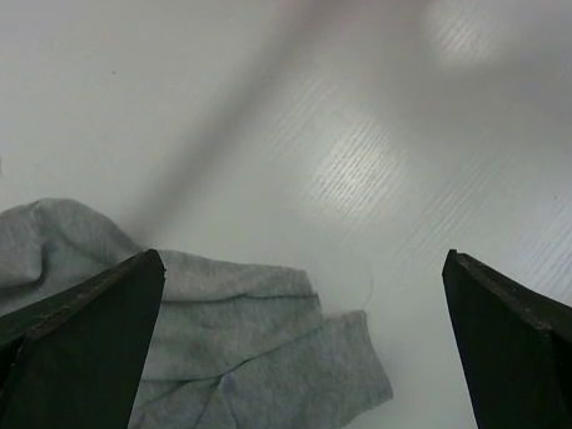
<question>What's the range from the camera to the gray garment at <233, 403>? I need it in millimetres. Leave out the unit.</question>
<answer>347</answer>
<question>Taking depth into account, what's the distance between the gray garment at <233, 403> and the counter at <357, 89>? I need it in millimetres. Leave out the unit.</question>
<answer>244</answer>
<question>The point at <29, 126>: more than 700 millimeters from the lens or not?</question>
<answer>no</answer>
<question>how far the point at <431, 166> from the point at <183, 373>
I need it in millimetres. Leave out the unit.</question>
<answer>231</answer>
<question>How far into the scene is the counter at <357, 89>, counting from the camera? I need it in millimetres. Leave out the unit.</question>
<answer>366</answer>
<question>I need to know which is nearer the camera, the point at <486, 284> or the point at <183, 373>.</question>
<answer>point at <486, 284></answer>
<question>How far back from the lens is the point at <413, 154>? I need it in millimetres. Leave out the unit.</question>
<answer>359</answer>
<question>Guess how far the point at <115, 372> is from the lens. I need it in millimetres. Leave out the unit.</question>
<answer>121</answer>
